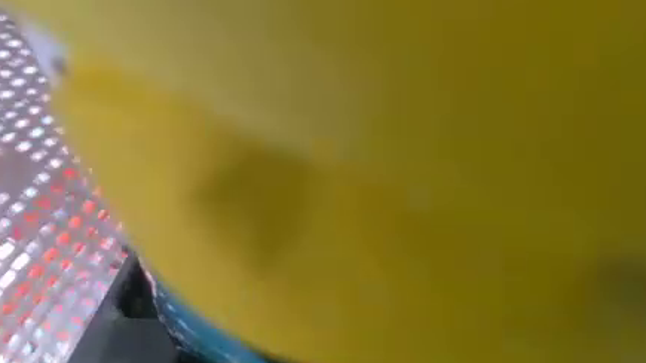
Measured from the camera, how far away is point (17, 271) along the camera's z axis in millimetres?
222

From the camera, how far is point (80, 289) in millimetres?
224

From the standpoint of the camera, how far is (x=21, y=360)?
21.0 cm

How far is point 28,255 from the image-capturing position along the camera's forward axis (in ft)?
0.740

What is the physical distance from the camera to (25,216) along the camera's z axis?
231 millimetres

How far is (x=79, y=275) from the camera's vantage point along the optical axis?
0.226 metres
